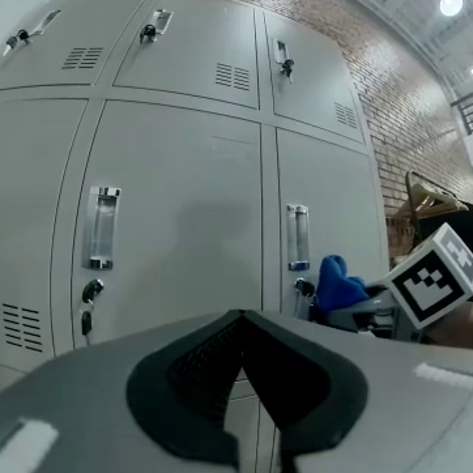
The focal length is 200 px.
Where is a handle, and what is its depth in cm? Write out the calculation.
Location: (298, 213)
Opposite edges: (297, 204), (299, 269)
Span in pixels = √((299 - 297)² + (269 - 204)²) = 65 px
Physical span ≈ 10.9 cm
Distance = focal length × physical span / span in pixels = 200 × 10.9 / 65 = 33.5 cm
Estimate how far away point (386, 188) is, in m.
1.181
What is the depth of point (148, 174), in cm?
25.8
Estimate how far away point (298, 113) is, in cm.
37.3
